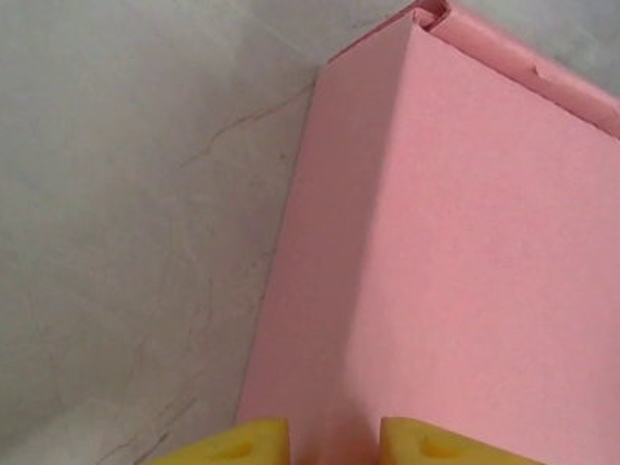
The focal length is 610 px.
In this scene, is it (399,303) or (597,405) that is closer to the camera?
(399,303)

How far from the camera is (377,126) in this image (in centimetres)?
10.4

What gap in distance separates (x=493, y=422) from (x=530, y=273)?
2.8 cm

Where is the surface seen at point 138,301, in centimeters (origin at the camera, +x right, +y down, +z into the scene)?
(-3.1, 1.3, 11.3)

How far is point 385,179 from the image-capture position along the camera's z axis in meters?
0.10

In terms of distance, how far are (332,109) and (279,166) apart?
0.02m

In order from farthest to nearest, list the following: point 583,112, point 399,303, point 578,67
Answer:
point 578,67, point 583,112, point 399,303

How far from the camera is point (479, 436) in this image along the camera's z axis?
0.347ft

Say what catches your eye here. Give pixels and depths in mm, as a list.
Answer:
- paper box (540, 298): 114 mm

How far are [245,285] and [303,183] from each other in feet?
0.08

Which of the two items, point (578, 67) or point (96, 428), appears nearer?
point (96, 428)

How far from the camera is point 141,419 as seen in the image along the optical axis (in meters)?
0.11

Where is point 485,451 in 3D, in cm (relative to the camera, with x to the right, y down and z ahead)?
(2.2, 2.8, 7.7)

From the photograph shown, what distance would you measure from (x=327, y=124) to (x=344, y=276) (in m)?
0.04

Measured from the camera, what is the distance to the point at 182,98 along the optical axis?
0.12 m

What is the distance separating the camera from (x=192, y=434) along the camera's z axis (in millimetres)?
120

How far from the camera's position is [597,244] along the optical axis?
123mm

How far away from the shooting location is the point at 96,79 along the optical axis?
0.11 metres
